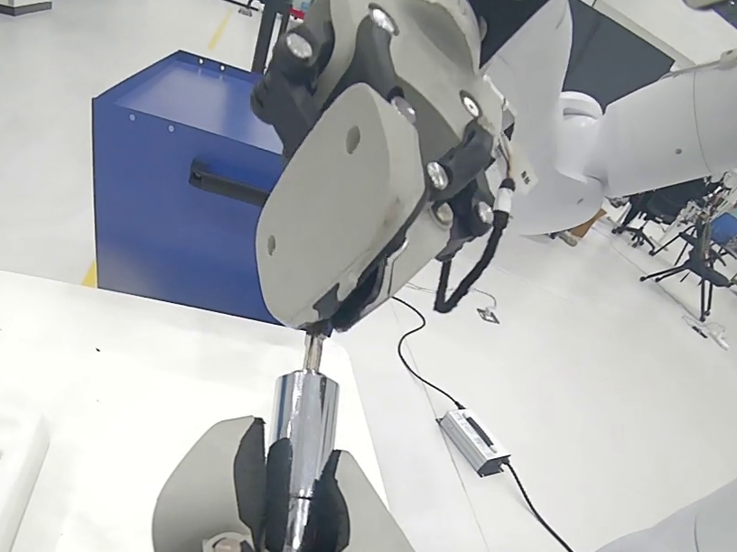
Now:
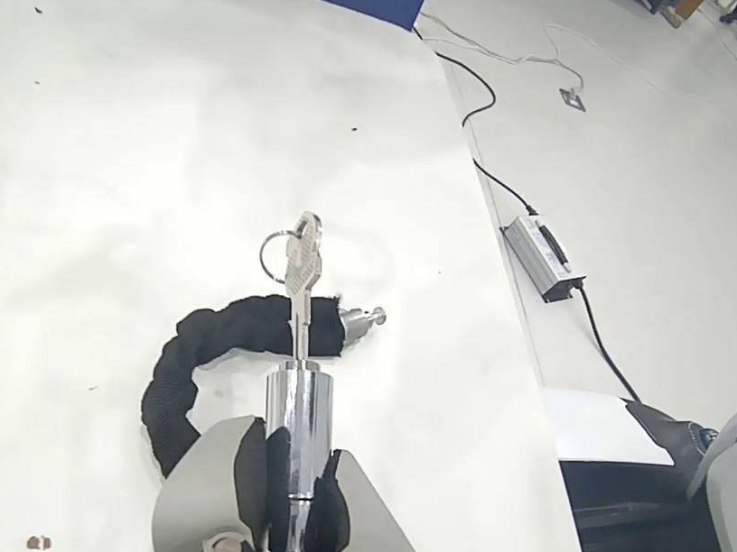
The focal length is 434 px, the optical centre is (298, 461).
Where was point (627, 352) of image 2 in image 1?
[561, 513]
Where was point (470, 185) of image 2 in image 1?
[364, 441]
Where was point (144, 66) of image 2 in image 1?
[161, 385]
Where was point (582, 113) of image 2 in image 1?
[497, 325]
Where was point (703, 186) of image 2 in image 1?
[609, 368]
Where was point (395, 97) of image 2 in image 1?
hidden
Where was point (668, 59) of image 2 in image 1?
[567, 273]
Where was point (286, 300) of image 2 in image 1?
hidden
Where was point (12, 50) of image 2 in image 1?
[83, 379]
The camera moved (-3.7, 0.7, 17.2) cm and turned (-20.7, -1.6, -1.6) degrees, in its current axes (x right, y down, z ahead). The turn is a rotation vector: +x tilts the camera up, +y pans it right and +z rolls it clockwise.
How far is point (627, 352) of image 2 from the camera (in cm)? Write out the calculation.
In image 1: (561, 513)
Lens distortion: too large to triangulate
Depth by eye ≈ 132.5 cm
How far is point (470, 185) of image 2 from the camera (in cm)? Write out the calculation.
In image 1: (364, 441)
Lens distortion: too large to triangulate
Depth by eye ≈ 35.1 cm
